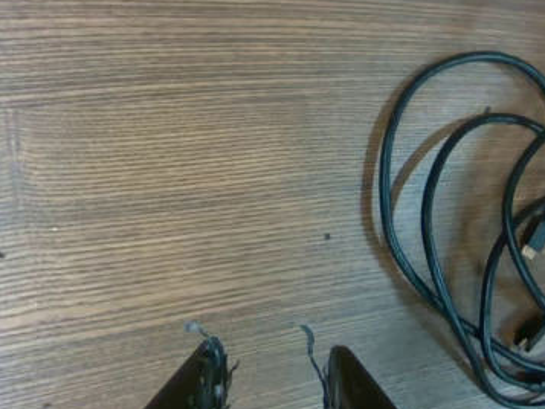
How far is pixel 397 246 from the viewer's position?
0.267 m

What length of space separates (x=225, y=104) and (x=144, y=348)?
0.120 metres

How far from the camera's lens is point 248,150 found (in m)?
0.241

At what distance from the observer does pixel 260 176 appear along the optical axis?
0.802 ft

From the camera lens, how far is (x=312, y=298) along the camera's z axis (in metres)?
0.259

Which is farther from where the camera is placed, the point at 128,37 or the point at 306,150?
the point at 306,150

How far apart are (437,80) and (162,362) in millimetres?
209

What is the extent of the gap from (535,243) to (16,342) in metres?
0.288

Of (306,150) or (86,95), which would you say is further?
(306,150)

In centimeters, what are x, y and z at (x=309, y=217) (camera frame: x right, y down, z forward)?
(1.9, 0.7, 25.5)

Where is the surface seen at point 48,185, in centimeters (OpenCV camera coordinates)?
(-9.6, -0.8, 21.2)

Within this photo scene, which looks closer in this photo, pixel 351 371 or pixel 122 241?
pixel 351 371

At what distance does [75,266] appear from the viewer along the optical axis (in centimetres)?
21.8

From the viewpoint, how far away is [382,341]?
276mm

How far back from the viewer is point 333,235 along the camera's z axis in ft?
0.855

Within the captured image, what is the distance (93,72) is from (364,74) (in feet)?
0.442

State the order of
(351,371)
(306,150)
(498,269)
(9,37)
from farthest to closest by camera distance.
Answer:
(498,269)
(306,150)
(9,37)
(351,371)

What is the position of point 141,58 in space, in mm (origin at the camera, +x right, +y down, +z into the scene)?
(-59, -65, 221)

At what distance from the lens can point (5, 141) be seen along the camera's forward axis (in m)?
0.205

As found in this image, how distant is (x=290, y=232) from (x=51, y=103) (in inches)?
4.93

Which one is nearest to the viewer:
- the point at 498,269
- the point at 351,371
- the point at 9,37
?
the point at 351,371

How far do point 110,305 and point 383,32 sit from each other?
195 millimetres

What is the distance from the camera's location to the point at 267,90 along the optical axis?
0.796ft
